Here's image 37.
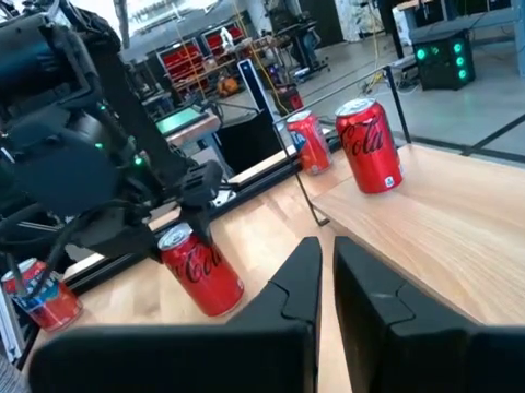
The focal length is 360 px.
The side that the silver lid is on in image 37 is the right.
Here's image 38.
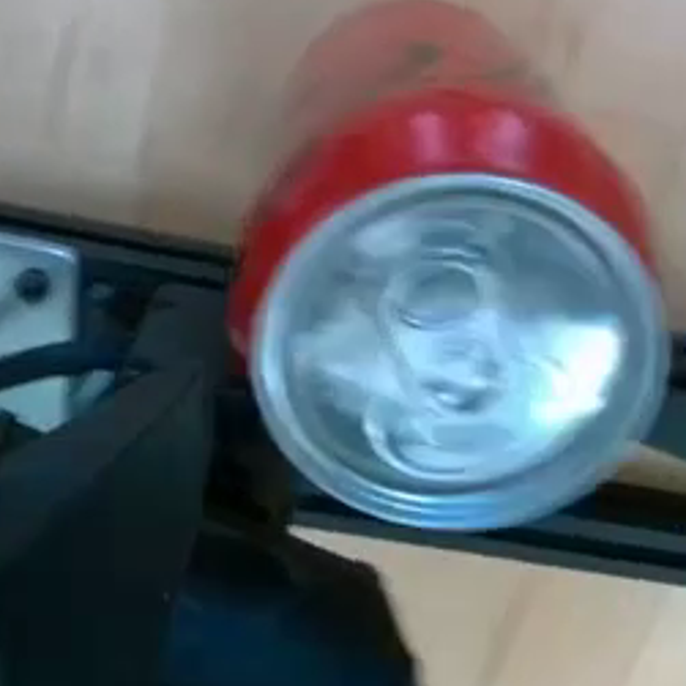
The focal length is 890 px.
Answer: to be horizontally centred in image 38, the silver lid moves left.
